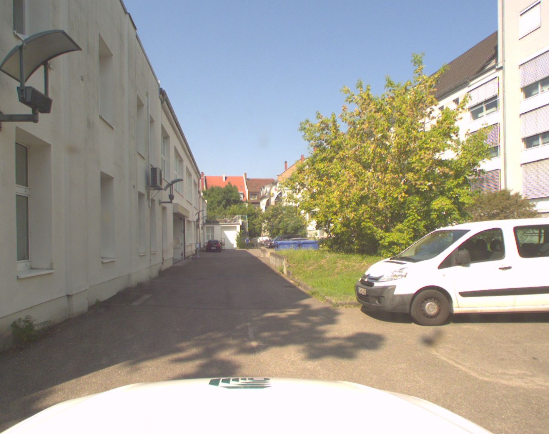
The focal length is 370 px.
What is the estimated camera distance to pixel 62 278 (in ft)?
22.0

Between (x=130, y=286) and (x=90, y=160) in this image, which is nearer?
(x=90, y=160)

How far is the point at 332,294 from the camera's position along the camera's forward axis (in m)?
9.60

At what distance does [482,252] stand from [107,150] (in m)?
9.15

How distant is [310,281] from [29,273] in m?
8.90

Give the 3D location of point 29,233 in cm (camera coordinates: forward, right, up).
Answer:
(622, -442, -30)

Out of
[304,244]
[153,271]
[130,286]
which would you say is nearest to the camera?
[130,286]

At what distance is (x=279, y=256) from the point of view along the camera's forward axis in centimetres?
1821

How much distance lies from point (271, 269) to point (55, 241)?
13269 millimetres

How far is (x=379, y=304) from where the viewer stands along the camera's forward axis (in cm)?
715

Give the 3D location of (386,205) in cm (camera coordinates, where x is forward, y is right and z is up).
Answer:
(1590, 444, 44)

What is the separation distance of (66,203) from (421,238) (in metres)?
7.47

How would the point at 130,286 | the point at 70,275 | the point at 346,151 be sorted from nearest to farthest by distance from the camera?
the point at 70,275, the point at 130,286, the point at 346,151

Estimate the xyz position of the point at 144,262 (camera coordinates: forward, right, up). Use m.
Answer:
(13.60, -4.99, -1.72)

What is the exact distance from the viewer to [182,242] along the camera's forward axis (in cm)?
2809

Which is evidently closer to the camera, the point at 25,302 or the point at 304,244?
the point at 25,302

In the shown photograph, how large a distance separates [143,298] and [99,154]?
3838 millimetres

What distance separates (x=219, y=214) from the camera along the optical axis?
78107 millimetres

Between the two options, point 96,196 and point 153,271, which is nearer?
point 96,196

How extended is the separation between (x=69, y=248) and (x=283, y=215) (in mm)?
57990

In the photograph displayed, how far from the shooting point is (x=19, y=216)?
5.47 metres

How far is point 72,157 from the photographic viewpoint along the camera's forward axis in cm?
707

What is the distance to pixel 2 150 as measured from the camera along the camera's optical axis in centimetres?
494
